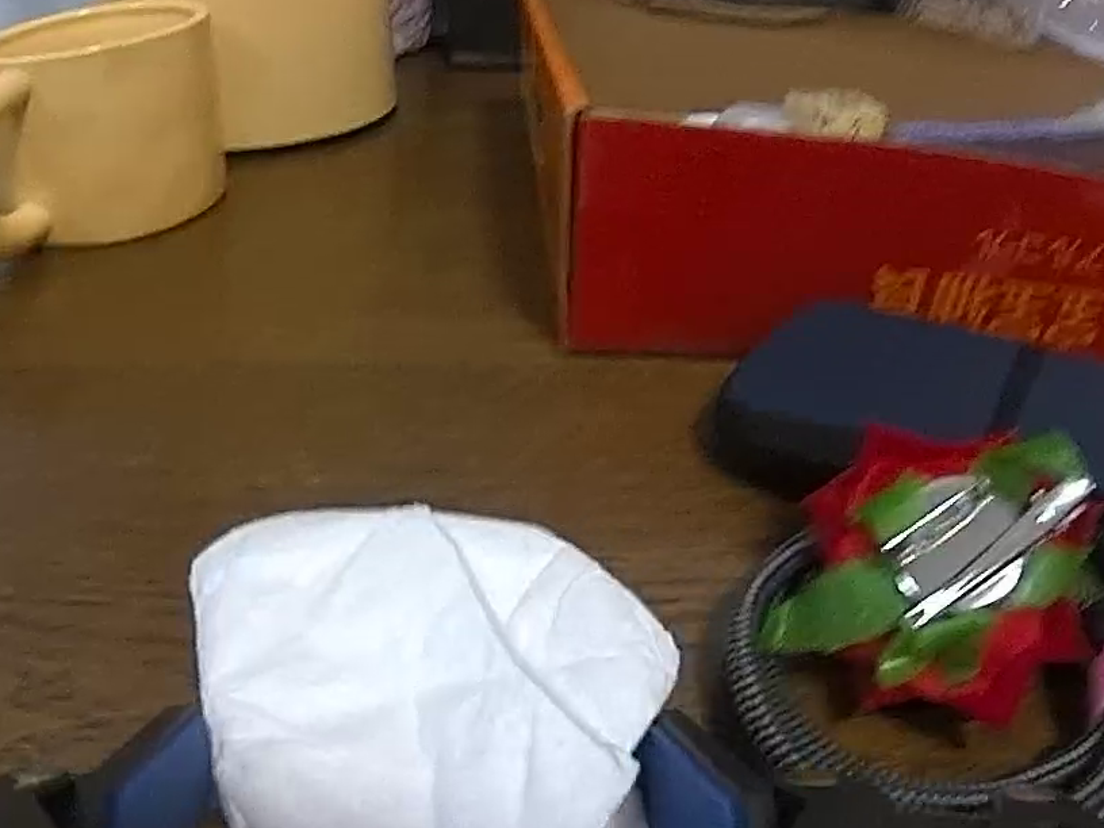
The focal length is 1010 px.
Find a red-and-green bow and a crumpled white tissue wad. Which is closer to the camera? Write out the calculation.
Red-and-green bow: pixel (940, 582), depth ≈ 16.5 cm
Crumpled white tissue wad: pixel (428, 735), depth ≈ 13.3 cm
Depths: 13.3 < 16.5
Closer: crumpled white tissue wad
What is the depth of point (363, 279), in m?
0.33
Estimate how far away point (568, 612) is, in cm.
15.2
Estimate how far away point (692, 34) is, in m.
0.43
